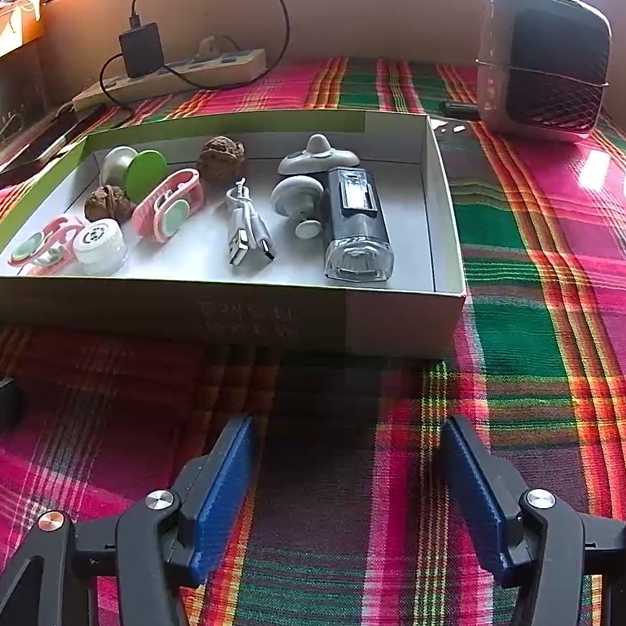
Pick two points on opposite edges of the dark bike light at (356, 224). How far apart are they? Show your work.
Physical size ≈ 2.4 cm
Opposite edges: (329, 224), (385, 224)
Size in pixels = 385 − 329 = 56 px
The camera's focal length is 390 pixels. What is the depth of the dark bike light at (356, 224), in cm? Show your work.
Distance = focal length × physical size ÷ size in pixels = 390 × 2.4 ÷ 56 = 16.7 cm
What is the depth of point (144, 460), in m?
0.117
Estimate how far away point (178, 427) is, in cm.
12.5
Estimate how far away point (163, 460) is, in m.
0.117
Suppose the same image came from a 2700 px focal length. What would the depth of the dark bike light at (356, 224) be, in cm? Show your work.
Distance = focal length × physical size ÷ size in pixels = 2700 × 2.4 ÷ 56 = 115.7 cm
